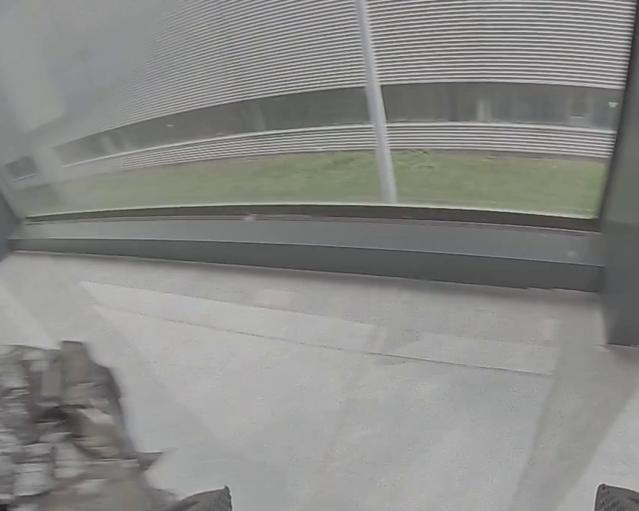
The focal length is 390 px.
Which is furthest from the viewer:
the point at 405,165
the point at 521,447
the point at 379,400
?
the point at 405,165

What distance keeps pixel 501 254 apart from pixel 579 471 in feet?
0.837

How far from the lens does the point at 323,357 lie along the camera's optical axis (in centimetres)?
43.7

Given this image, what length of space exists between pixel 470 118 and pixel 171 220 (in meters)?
0.542

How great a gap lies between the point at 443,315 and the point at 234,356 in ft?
0.857

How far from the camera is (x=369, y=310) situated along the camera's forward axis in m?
0.474

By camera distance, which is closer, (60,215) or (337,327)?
(337,327)

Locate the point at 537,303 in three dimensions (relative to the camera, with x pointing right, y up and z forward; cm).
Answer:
(25.5, -5.3, 40.6)

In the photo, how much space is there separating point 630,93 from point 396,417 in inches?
16.06

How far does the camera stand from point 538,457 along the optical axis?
0.274m

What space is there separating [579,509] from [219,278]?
1.827 feet

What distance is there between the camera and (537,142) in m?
0.400

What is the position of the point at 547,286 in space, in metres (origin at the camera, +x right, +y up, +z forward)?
(0.270, -0.032, 0.409)

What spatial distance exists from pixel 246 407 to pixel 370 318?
177 mm

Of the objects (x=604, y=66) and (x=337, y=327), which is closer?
(x=604, y=66)

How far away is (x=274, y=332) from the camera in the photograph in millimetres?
490

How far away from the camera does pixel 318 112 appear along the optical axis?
1.660 ft

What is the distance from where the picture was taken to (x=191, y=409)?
43.0 cm

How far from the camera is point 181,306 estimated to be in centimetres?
59.0

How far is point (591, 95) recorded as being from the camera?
339mm

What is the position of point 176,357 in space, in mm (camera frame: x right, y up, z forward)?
(-194, -131, 505)

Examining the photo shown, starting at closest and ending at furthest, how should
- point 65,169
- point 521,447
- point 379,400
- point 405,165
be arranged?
point 521,447, point 379,400, point 405,165, point 65,169
